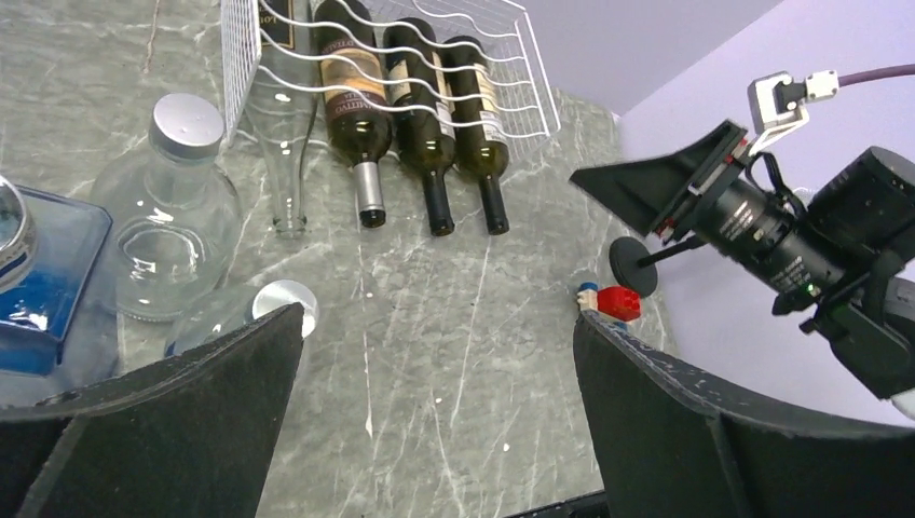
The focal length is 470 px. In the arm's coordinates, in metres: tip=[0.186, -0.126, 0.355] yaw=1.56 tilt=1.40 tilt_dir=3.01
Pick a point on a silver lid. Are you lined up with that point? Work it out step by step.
Silver lid: at (186, 126)
Going straight down, the gripper lands at: (222, 429)
Gap right in the image ≈ -0.088 m
Gap up in the image ≈ 0.115 m
Image right, in the arm's axes = (cos(yaw), sin(yaw)) = (cos(1.56), sin(1.56)) = (0.011, 1.000)
Image up, in the arm's axes = (-sin(yaw), cos(yaw)) = (-1.000, 0.011)
Move = gap right * image right + gap up * image up = -0.088 * (0.011, 1.000) + 0.115 * (-1.000, 0.011) = (-0.116, -0.087) m
Target = tip + move = (0.186, -0.126) + (-0.116, -0.087) = (0.070, -0.213) m
Length of the move = sqrt((-0.116)^2 + (-0.087)^2) = 0.145 m
Lined up (within 0.02 m)? 0.145 >= 0.02, so no
